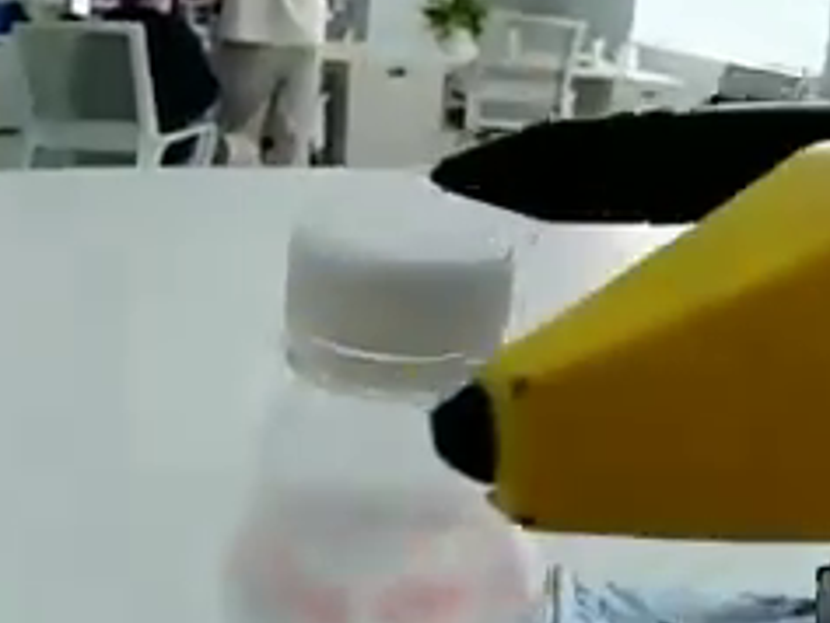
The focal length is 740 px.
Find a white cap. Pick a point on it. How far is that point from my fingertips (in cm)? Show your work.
Where the fingertips would meet: at (356, 553), depth ≈ 12.4 cm
White cap: at (404, 278), depth ≈ 9.4 cm
Ahead = object depth − fingertip depth = 9.4 − 12.4 = -3.0 cm
Right of the fingertips ≈ 0.7 cm
Down from the fingertips ≈ -4.9 cm
Distance = √(ahead² + right² + down²) = √((-3.0)² + 0.7² + (-4.9)²) = 5.8 cm
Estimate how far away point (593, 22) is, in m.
4.621
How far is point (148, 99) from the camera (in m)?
1.959
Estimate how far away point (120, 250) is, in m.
0.606
